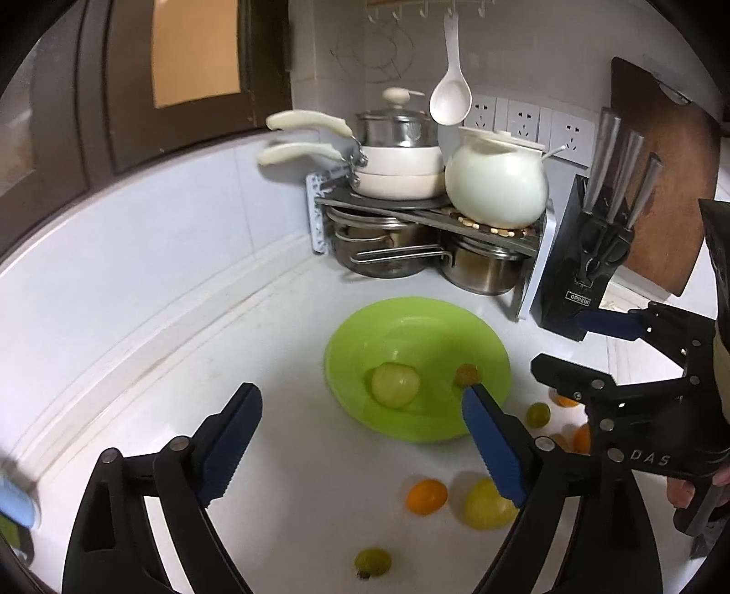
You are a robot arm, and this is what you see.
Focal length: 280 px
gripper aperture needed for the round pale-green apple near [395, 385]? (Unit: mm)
Probably around 47 mm.

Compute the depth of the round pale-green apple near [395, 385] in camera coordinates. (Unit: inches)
The depth is 10.3 in.

